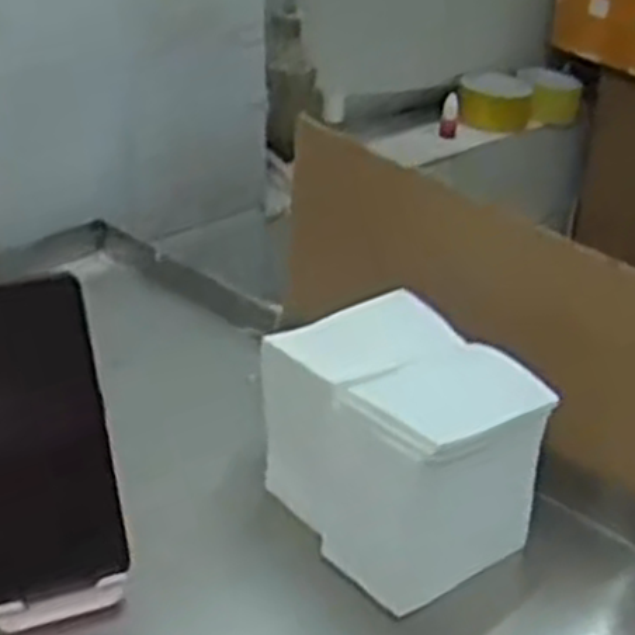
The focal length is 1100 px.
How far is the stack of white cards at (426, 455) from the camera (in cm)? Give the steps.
Opposite edges: (400, 290), (400, 617)
Physical span ≈ 18.9 cm
Span in the image = 617 − 290 = 327 px
Depth = focal length × physical span ÷ span in the image = 1100 × 18.9 ÷ 327 = 63.6 cm
